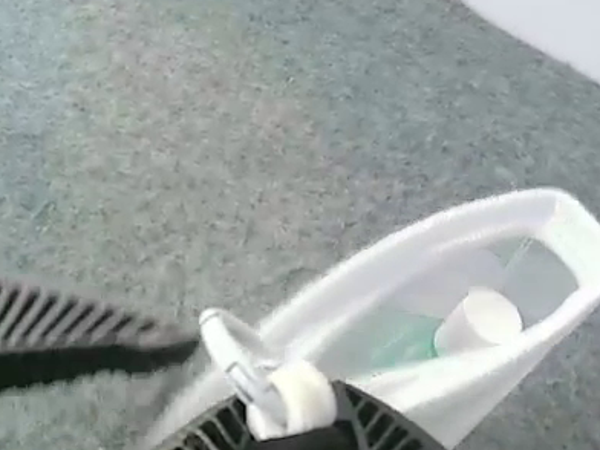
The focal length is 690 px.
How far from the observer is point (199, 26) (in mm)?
628

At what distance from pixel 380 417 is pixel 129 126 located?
455mm

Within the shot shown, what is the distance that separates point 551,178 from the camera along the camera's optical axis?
1.702ft

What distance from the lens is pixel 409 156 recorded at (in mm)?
530

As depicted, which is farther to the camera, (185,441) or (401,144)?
(401,144)

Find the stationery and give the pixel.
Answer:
[481,320]

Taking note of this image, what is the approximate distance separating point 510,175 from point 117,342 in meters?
0.408

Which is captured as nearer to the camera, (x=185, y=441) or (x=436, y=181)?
(x=185, y=441)

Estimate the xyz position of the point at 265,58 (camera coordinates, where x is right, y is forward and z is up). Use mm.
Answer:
(-28, 602, 140)

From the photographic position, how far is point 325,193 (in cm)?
50.0

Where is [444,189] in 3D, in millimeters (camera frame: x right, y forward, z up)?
(107, 508, 27)

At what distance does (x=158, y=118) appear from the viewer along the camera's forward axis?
54.5 centimetres

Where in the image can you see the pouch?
(446, 251)

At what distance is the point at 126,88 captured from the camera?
1.866 ft

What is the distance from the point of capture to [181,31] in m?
0.622

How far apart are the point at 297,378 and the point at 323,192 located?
38.1cm

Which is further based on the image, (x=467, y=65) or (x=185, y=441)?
(x=467, y=65)

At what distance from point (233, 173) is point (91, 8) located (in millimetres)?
237

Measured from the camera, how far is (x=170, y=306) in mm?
431
